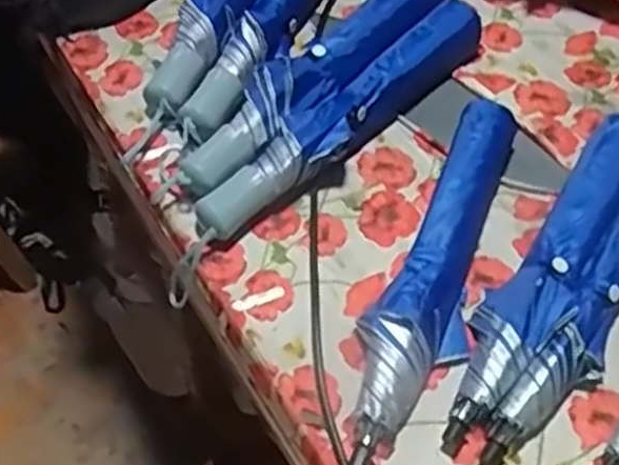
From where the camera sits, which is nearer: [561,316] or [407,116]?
[561,316]

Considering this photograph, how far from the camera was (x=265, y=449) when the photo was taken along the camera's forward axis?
4.169 feet

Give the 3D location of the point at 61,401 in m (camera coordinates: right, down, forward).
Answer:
(-0.413, 0.281, 1.313)

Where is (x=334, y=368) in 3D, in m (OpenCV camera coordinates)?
(0.018, 0.100, 0.585)

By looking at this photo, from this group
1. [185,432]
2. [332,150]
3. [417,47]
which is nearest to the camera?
[332,150]

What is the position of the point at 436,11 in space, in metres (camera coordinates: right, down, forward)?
(0.121, -0.212, 0.752)

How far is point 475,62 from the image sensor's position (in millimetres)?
767

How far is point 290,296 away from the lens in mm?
620

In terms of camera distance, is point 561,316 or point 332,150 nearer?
point 561,316

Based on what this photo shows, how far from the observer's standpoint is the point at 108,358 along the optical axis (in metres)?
1.338

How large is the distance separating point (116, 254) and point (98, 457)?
0.335 meters

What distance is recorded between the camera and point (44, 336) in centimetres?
138.7

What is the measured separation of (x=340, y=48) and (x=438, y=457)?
370mm

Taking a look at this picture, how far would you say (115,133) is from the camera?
0.704 m

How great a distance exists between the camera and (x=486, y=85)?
0.752 m

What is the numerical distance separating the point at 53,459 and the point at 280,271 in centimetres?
81.2

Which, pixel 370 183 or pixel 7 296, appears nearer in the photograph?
pixel 370 183

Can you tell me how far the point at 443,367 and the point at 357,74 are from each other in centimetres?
28.2

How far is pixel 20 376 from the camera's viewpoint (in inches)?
53.48

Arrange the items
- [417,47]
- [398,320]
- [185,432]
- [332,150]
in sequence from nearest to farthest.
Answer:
[398,320], [332,150], [417,47], [185,432]

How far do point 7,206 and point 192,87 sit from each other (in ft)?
3.011

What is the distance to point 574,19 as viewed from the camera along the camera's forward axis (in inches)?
31.91

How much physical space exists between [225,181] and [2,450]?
0.839 m
